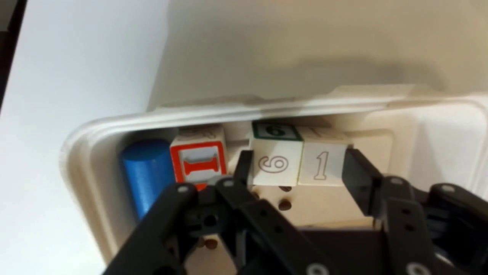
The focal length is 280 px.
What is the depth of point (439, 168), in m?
0.18
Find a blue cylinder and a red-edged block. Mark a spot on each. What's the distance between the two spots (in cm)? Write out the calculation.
Blue cylinder: at (146, 157), depth ≈ 16.2 cm
Red-edged block: at (199, 154), depth ≈ 15.5 cm
Difference in the image plane ≈ 3.2 cm
Depth difference = 16.2 - 15.5 = 0.7 cm
Total distance = √(difference in the image plane² + depth difference²) = √(3.2² + 0.7²) = 3.3 cm
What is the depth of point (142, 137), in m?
0.18
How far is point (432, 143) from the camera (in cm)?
17.7
